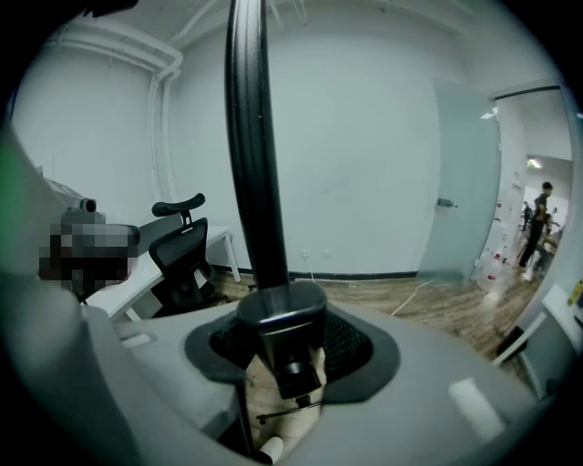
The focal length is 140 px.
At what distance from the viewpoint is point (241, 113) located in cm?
5.7

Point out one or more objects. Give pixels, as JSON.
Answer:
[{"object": "black stand post", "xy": [250, 163]}]
